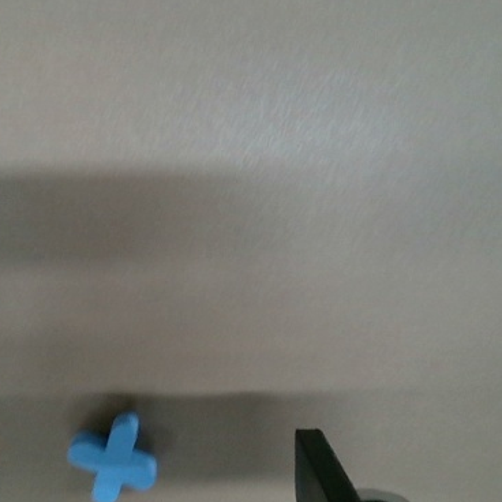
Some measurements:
jaw alignment to the small blue foam cross-shaped letter near (112, 457) (millimetres) ... 11 to the left / 8 down
the small blue foam cross-shaped letter near (112, 457) depth value (millimetres) ... 169
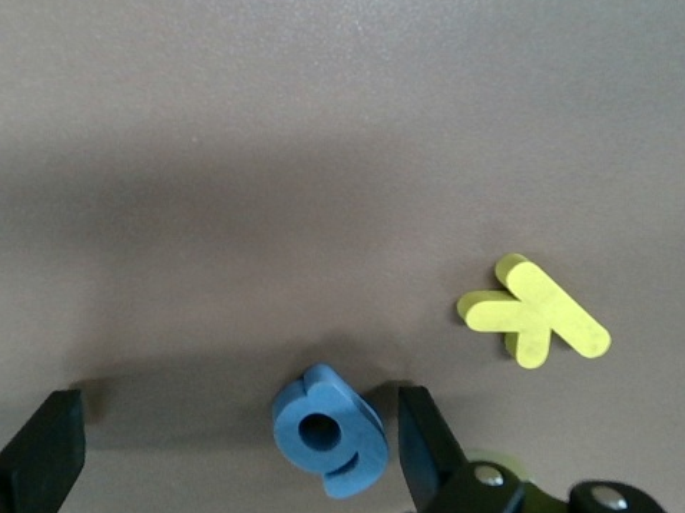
jaw alignment to the yellow letter near (535, 311) (millimetres) ... 73 to the right / 36 up
the blue letter near (328, 429) depth value (millimetres) ... 143
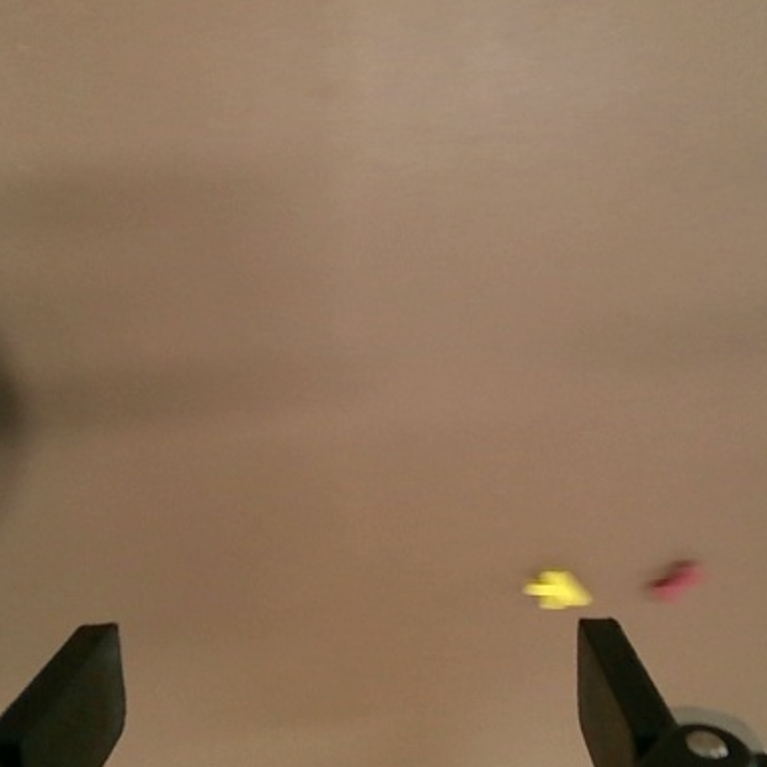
the red letter near (678, 580) depth value (millimetres) ... 523
